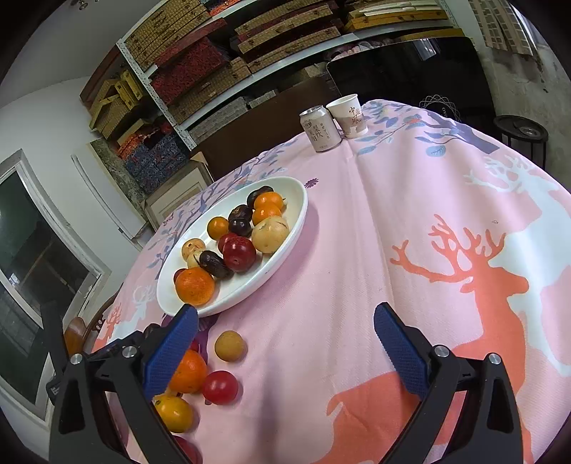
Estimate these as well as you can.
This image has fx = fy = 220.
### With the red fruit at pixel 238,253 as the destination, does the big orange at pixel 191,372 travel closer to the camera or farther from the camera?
farther

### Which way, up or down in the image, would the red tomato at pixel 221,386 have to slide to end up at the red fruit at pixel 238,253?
up

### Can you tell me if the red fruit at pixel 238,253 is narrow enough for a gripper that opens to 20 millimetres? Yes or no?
No.

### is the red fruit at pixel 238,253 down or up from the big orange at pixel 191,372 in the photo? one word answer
up

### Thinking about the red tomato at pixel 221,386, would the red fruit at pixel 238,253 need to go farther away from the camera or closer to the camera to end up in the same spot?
closer

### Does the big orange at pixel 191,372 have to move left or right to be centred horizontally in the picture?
right

